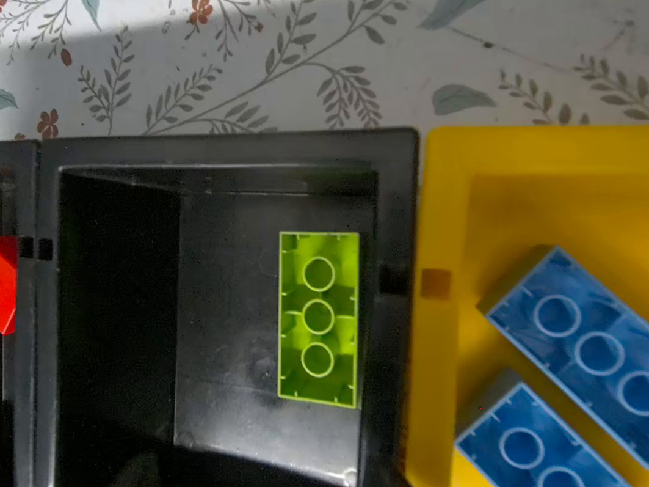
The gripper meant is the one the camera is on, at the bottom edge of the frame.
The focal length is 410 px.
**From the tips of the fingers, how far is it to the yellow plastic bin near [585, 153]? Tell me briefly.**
That's about 3.9 inches.

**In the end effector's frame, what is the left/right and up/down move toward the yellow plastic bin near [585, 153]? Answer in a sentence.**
It's 2.7 inches right and 2.6 inches up in the gripper's frame.

